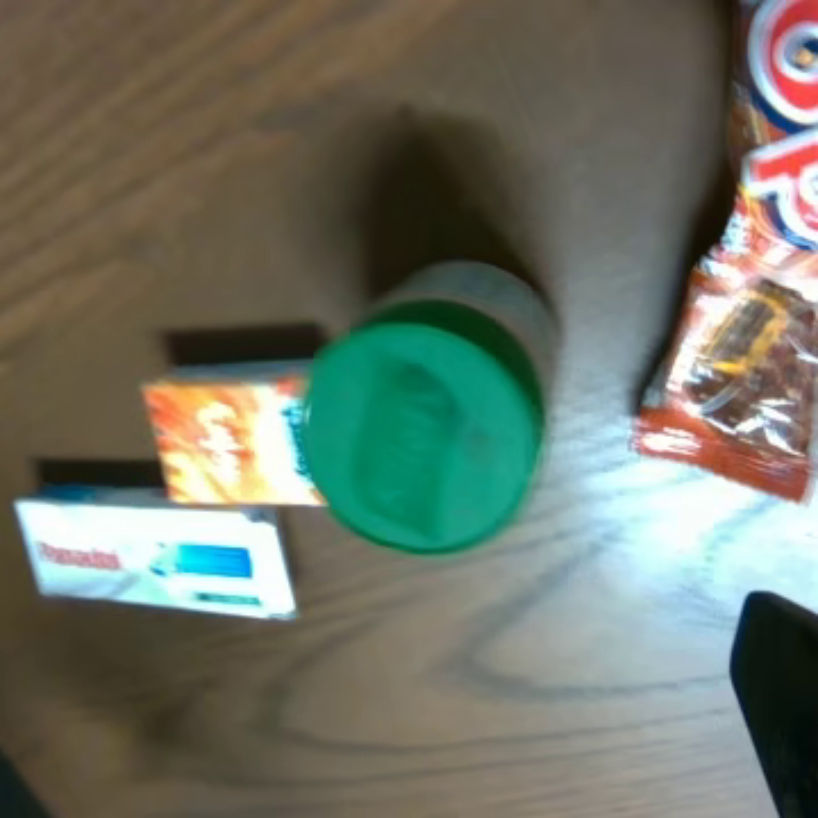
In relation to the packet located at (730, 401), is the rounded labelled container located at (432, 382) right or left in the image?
left
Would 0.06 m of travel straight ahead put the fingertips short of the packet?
yes
